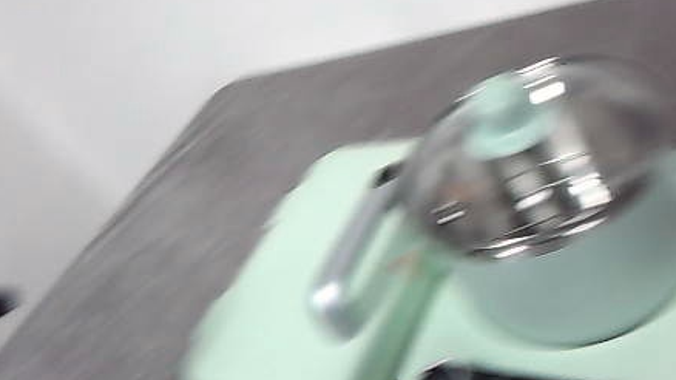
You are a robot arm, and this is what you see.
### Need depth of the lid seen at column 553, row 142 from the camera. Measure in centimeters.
36.7 cm

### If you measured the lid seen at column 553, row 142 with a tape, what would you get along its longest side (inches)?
5.8 in

